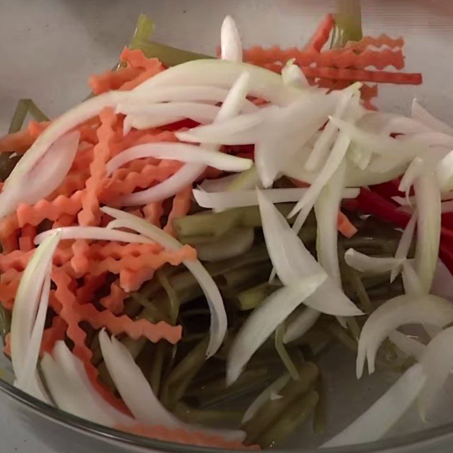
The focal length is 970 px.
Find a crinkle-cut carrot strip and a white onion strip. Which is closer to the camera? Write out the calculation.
Crinkle-cut carrot strip: at (327, 57), depth ≈ 37.1 cm
White onion strip: at (252, 197), depth ≈ 31.8 cm
Comparison: 31.8 < 37.1
Answer: white onion strip
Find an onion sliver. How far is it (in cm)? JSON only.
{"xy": [222, 79], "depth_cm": 33.8}
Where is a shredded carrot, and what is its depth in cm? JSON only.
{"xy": [184, 437], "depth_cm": 29.6}
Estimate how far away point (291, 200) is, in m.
0.32
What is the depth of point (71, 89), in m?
0.44
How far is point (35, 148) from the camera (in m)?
0.33
